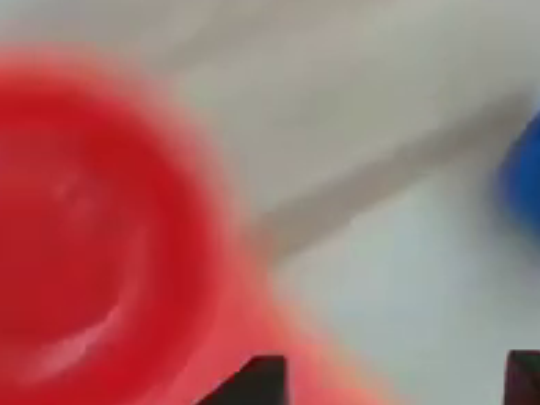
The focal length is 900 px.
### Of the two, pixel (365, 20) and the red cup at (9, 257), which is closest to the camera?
The red cup at (9, 257)

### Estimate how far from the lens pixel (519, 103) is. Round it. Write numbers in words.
Twenty-eight centimetres

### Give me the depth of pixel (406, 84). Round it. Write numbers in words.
Twenty-seven centimetres

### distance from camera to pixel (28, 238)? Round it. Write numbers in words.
Twenty-two centimetres

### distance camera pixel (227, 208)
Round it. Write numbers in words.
Twenty-five centimetres

